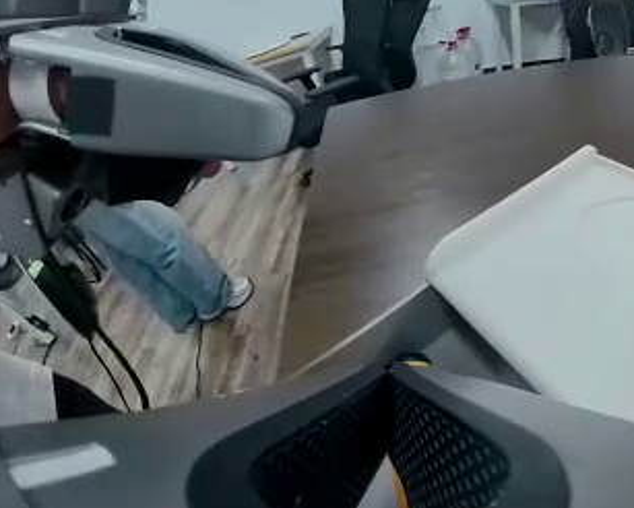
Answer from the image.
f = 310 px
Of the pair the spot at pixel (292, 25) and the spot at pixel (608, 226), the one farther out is the spot at pixel (292, 25).
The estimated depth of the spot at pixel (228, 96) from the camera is 9 centimeters.
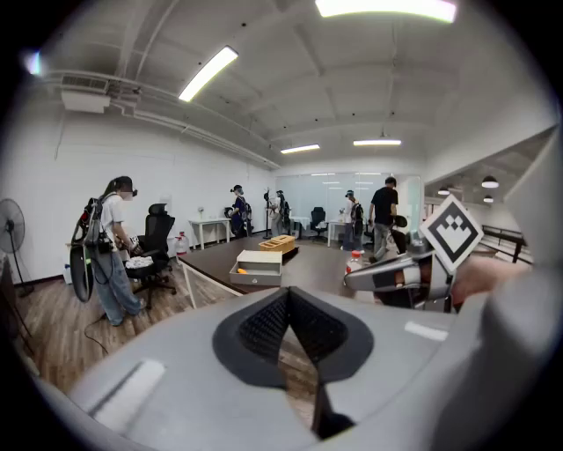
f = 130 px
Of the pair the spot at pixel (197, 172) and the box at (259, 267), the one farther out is the spot at pixel (197, 172).
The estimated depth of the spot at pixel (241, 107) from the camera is 264 centimeters.
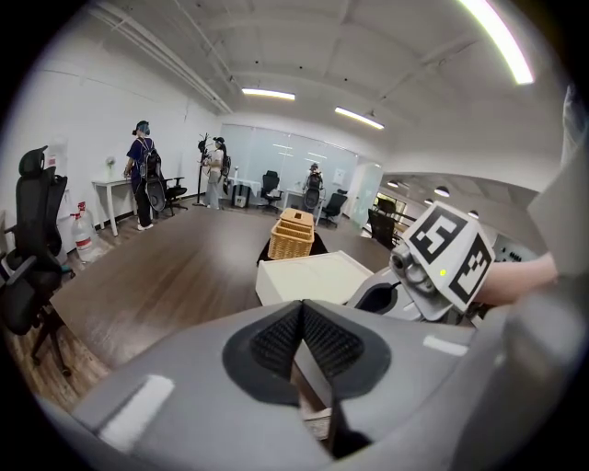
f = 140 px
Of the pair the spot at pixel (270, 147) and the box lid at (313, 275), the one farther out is the spot at pixel (270, 147).
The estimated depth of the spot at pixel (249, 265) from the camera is 36 centimeters.
